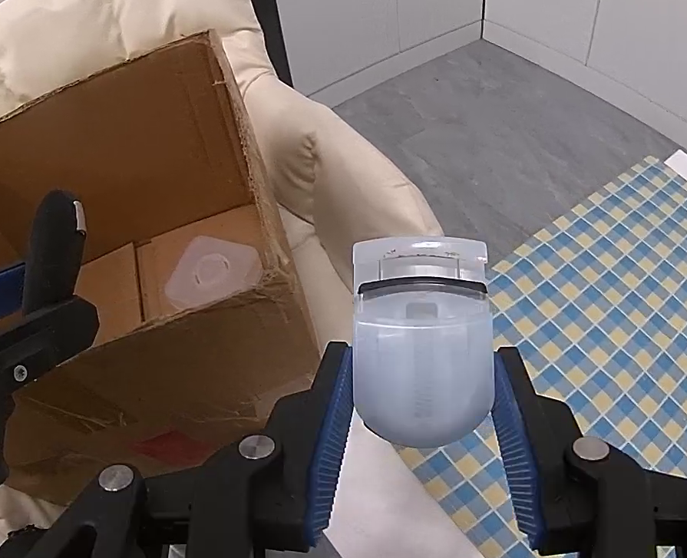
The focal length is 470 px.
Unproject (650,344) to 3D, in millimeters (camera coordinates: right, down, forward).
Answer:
(250, 60, 329)

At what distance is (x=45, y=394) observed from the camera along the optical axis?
206 millimetres

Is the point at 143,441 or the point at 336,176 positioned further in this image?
the point at 336,176

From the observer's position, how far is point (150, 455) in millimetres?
311

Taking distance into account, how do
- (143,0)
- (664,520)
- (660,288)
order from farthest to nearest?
(143,0) > (660,288) > (664,520)

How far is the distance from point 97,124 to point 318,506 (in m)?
0.421

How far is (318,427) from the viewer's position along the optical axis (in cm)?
9.0

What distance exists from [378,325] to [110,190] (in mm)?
422

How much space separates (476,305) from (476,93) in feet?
4.432

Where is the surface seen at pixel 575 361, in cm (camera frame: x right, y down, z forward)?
(17.9, 6.8, 33.5)

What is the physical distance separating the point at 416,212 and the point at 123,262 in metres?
0.337

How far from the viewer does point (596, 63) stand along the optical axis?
1.147 meters

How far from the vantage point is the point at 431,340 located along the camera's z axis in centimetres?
11.6

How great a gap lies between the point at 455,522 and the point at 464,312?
0.236 metres

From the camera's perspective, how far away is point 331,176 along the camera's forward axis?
0.411 m

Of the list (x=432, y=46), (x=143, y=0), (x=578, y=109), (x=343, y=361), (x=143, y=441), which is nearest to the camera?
(x=343, y=361)

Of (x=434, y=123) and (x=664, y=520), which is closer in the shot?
(x=664, y=520)

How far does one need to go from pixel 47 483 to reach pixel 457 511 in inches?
12.42

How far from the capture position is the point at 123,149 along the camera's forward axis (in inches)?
16.27

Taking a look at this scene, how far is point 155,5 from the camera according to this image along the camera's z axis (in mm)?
475

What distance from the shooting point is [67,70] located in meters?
0.478

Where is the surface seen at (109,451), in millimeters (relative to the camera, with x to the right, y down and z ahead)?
(-164, 120, 283)

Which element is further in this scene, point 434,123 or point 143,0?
point 434,123
